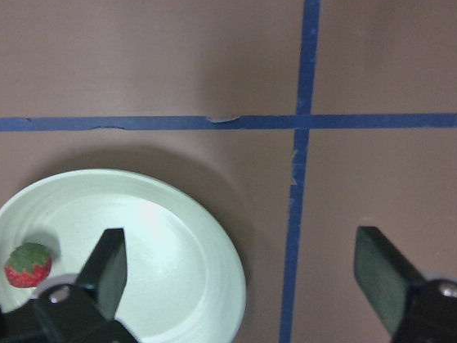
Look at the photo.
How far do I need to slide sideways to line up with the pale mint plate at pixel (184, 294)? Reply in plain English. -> 3.5cm to the left.
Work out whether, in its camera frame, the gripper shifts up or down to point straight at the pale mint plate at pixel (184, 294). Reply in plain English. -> Nudge it down.
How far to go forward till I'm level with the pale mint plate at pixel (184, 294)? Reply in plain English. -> I'd say 11.9cm.
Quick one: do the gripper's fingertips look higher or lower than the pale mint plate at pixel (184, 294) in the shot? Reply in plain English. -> The gripper's fingertips are higher in the shot.
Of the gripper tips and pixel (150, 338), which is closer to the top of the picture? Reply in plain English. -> The gripper tips are closer to the top edge than pixel (150, 338).
